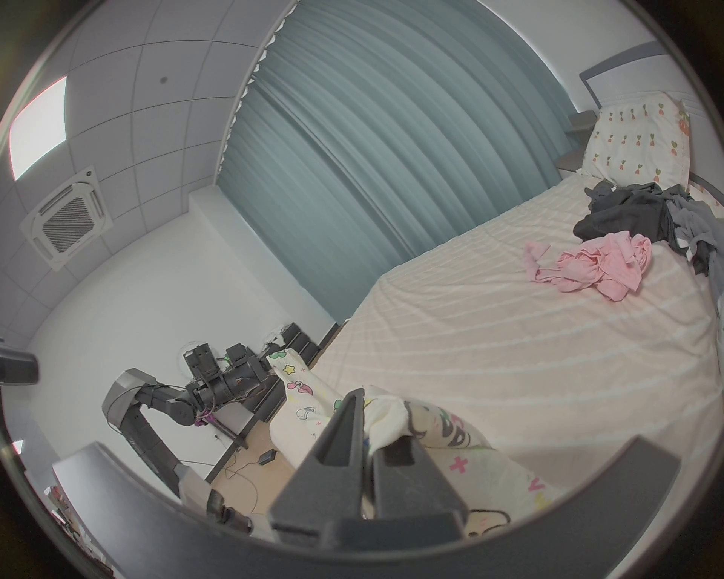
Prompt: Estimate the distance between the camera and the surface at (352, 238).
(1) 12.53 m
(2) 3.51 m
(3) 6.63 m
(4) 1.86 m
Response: 4

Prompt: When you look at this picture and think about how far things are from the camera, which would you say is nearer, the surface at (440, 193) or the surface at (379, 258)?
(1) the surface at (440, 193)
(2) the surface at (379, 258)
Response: 1

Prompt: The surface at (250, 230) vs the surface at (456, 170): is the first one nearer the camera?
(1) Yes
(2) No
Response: 2

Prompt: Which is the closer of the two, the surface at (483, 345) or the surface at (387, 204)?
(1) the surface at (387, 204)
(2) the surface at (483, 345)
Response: 2

